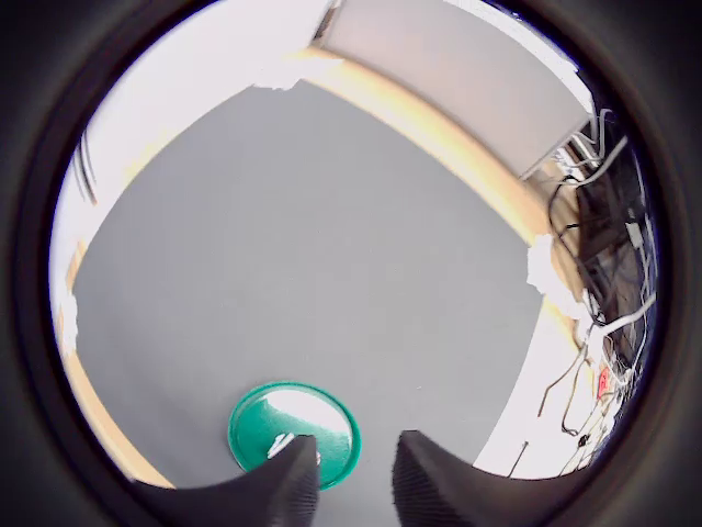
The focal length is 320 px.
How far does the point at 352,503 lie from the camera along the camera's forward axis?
153 mm

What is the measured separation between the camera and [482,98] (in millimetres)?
262

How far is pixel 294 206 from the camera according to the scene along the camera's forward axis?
219 mm

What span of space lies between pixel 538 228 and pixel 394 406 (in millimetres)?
262

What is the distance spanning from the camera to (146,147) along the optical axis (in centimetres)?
20.0

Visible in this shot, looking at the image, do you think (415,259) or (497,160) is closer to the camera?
(415,259)

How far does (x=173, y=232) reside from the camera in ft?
0.615

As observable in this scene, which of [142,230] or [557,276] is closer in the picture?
[142,230]

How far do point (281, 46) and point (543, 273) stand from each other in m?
0.419

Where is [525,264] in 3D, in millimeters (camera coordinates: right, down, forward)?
(176, -9, 271)

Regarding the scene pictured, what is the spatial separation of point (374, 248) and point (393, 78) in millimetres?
254

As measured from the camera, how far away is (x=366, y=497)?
0.518 ft

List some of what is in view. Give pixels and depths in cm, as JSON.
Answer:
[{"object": "lid", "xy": [330, 419], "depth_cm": 17.4}]

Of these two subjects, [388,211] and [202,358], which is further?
[388,211]

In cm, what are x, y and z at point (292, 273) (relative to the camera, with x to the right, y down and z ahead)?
(-4.1, 0.1, 20.3)

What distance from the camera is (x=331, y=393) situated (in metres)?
0.184

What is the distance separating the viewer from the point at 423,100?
1.042 feet

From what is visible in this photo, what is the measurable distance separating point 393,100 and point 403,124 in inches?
1.82
